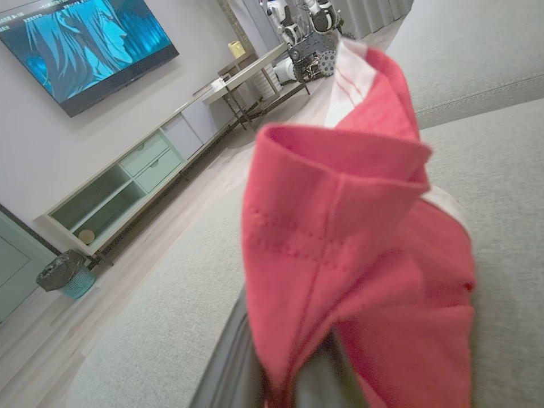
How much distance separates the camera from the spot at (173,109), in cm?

I'd say 266.3 centimeters.

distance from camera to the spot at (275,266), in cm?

It's 6.4 centimeters away.

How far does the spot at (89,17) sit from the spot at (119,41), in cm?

approx 23.8 centimeters

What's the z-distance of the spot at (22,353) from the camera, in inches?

Maybe 62.8 inches.

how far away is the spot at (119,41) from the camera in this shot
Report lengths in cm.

233.4 centimeters or so.

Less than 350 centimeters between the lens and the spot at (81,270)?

Yes

